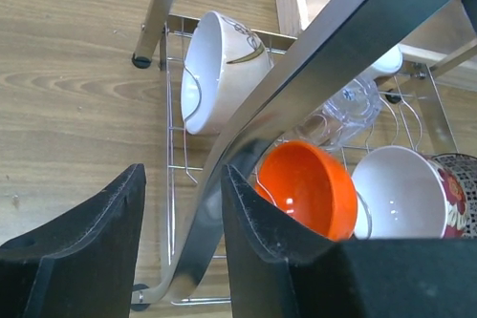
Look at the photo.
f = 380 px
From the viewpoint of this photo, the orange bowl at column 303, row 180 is 13.7 inches away.
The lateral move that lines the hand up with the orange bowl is 4.1 inches to the right.
